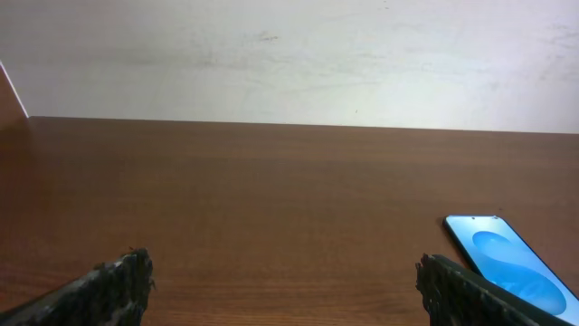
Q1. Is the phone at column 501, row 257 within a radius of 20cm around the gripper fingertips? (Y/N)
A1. N

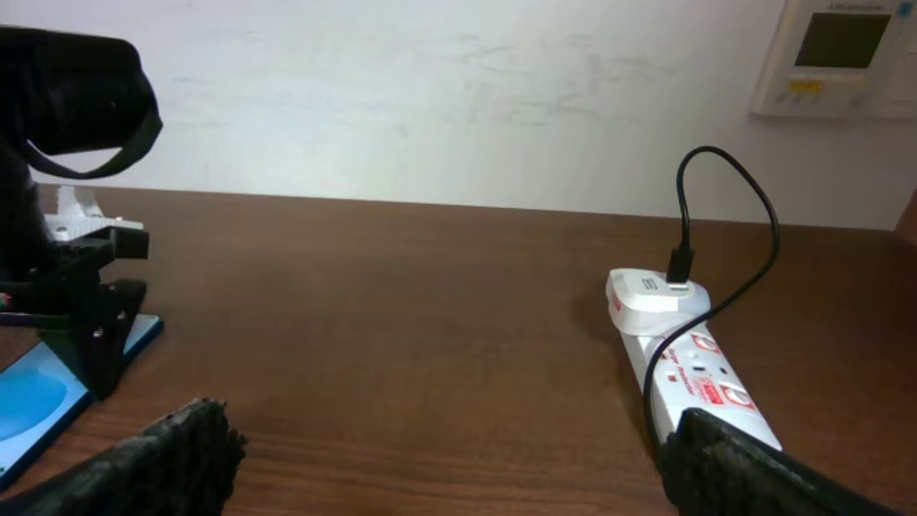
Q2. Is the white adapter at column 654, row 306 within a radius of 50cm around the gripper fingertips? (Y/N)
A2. Y

